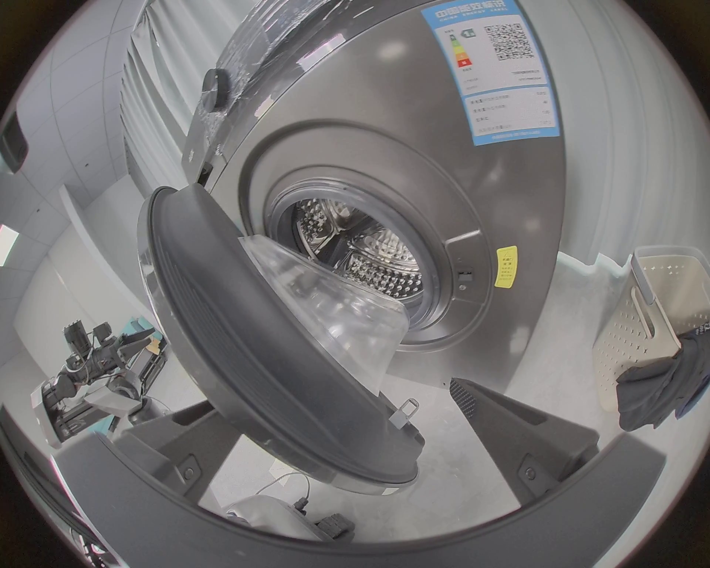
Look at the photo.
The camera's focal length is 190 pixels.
(1) Is pixel x=466, y=155 nearer to the camera than pixel x=507, y=287, or the other way round?
Solution: pixel x=466, y=155
(2) Pixel x=503, y=135 and pixel x=412, y=366: which of them is farther from the lens?
Solution: pixel x=412, y=366
(3) Find the distance between pixel x=483, y=143 and the camera. I need it in centimetres.
Solution: 10.5
